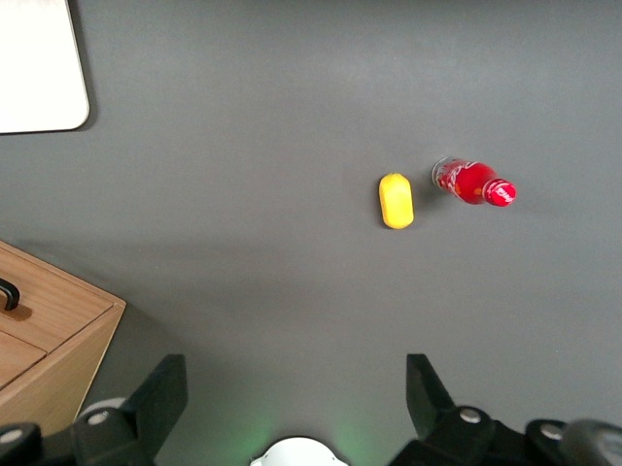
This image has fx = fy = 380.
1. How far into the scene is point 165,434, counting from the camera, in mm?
119
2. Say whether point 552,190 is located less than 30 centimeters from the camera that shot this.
no
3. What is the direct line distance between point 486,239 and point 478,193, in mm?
199
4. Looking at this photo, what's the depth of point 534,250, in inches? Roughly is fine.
23
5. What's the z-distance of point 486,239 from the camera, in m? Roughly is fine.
0.59
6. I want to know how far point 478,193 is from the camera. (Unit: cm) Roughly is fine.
41
